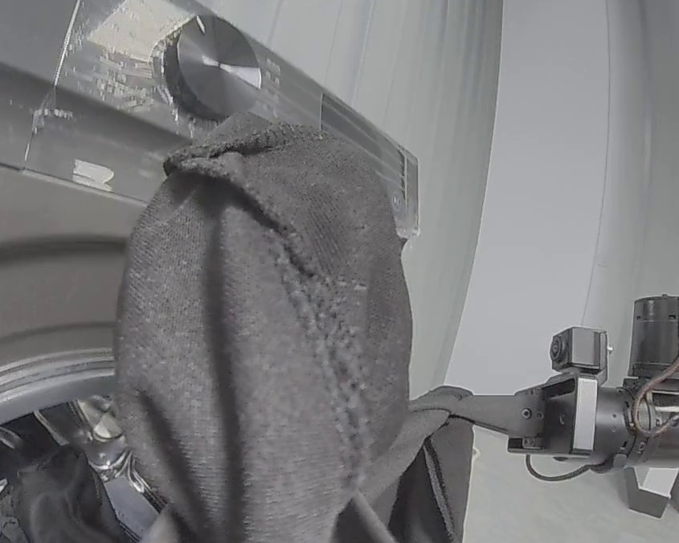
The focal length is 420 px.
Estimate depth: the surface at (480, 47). About 88.3 in.
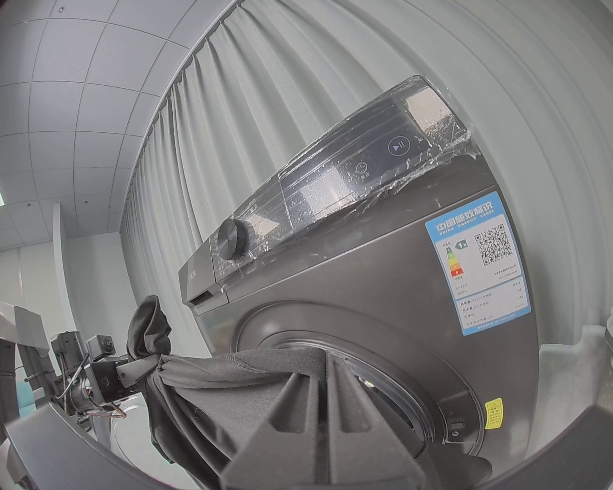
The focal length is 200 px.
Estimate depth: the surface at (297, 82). About 30.8 in.
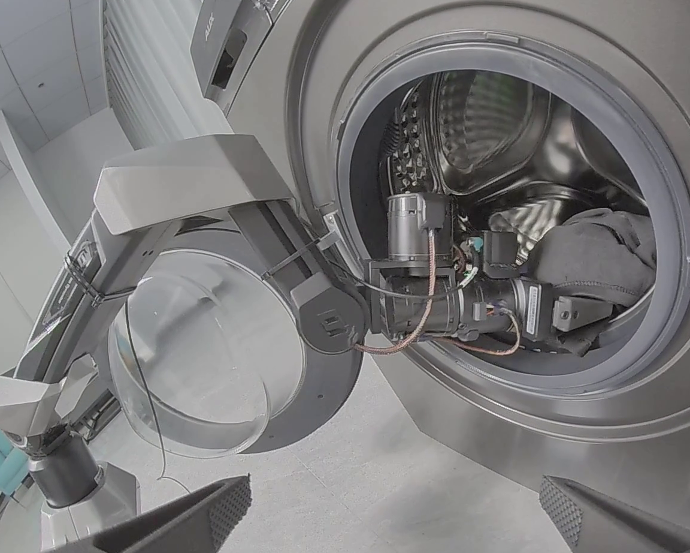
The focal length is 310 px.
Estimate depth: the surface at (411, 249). About 9.9 in.
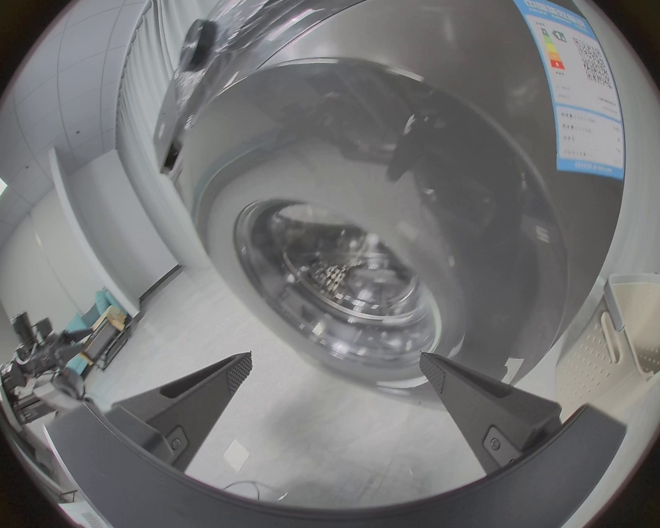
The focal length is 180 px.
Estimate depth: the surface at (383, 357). About 11.5 in.
